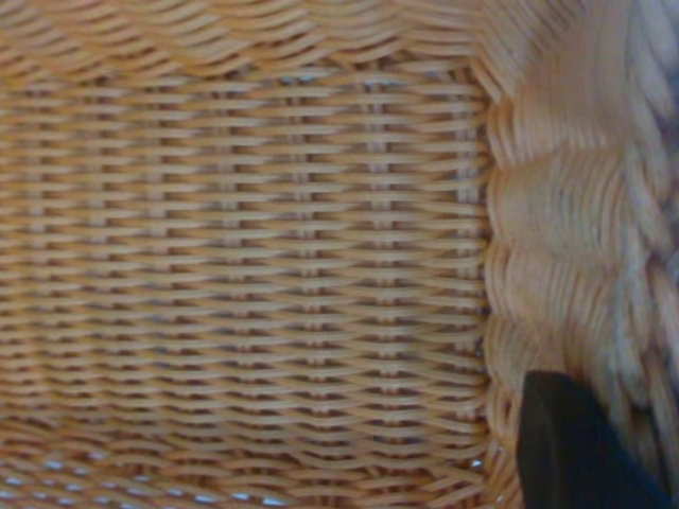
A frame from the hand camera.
nearer the camera, point (577,134) or point (320,51): point (577,134)
point-to-point distance point (577,134)–point (205,281) (meters): 0.129
the woven wall at (552,265) depth value (meters): 0.122
direct distance the woven wall at (552,265)–point (320,51) (meters): 0.088
